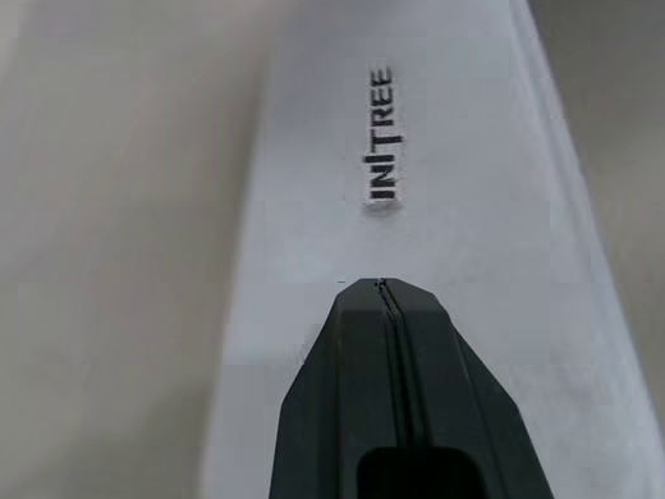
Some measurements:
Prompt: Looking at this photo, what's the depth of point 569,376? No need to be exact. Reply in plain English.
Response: From the viewpoint of this photo, point 569,376 is 3 inches away.

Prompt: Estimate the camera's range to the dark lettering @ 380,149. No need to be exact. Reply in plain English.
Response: The distance between the lens and the dark lettering @ 380,149 is 5 inches.

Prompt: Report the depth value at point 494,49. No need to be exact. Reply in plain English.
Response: The image puts point 494,49 at a depth of 5 inches.

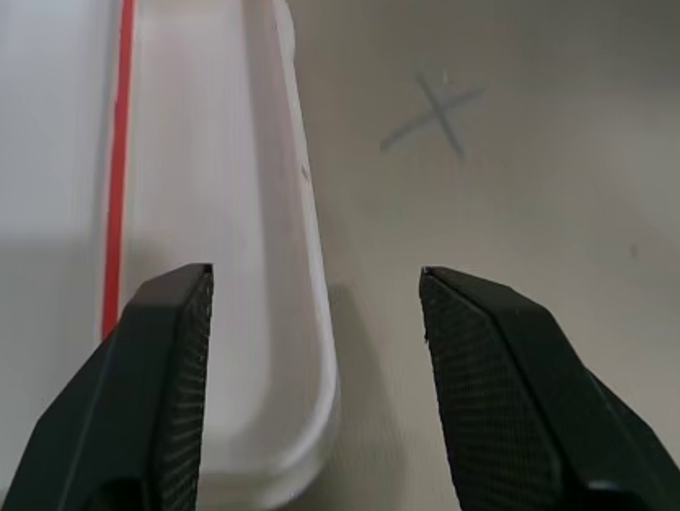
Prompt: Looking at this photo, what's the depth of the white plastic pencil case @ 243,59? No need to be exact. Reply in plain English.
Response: From the viewpoint of this photo, the white plastic pencil case @ 243,59 is 7 inches away.

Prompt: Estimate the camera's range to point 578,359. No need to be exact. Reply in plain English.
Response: The distance between the lens and point 578,359 is 3 inches.

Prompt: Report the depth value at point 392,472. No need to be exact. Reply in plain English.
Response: The image puts point 392,472 at a depth of 4 inches.

